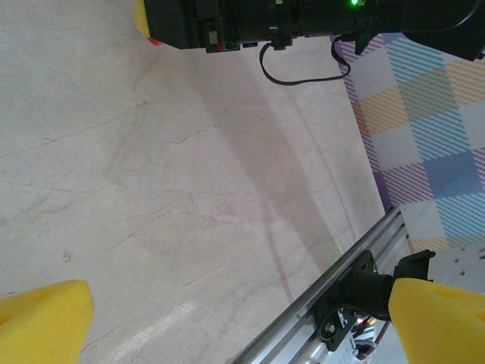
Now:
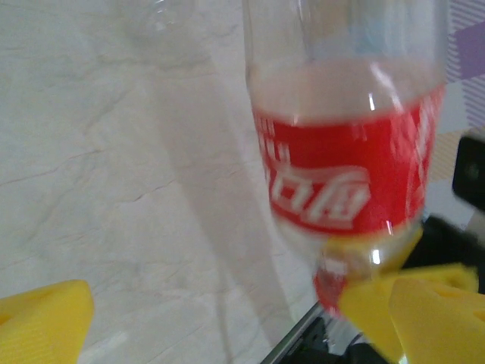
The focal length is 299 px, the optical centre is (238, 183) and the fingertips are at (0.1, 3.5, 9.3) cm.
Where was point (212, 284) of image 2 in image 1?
[258, 213]
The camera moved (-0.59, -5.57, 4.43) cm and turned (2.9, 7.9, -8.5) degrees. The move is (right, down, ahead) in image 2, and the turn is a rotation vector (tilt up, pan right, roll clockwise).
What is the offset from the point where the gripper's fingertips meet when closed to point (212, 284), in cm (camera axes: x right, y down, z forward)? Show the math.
In image 1: (258, 213)
Lens distortion: small
Without the rotation = (258, 213) rotated by (-2.9, -7.9, 8.5) degrees = (211, 228)
Parallax in y = 228 - 284 = -56 px
Pixels from centre = 228 - 183 = 45 px
Depth = (focal length * move down - pixels from centre * move ahead) / parallax = (299 * (-5.57) - 45 * 4.43) / (-56) = (-1665.43 - 199.35) / (-56) = -1864.78 / (-56) = 33.3 cm
Right of the camera = (x - centre x) * depth / focal length = (212 - 238) * 33.3 / 299 = -2.9 cm
Down from the camera = (y - centre y) * depth / focal length = (284 - 183) * 33.3 / 299 = 11.2 cm
Offset = (right, down, depth) - fingertips = (-2.9, 11.2, 33.3) - (0.1, 3.5, 9.3) = (-3.0, 7.7, 24.0) cm
Between the fingers? no
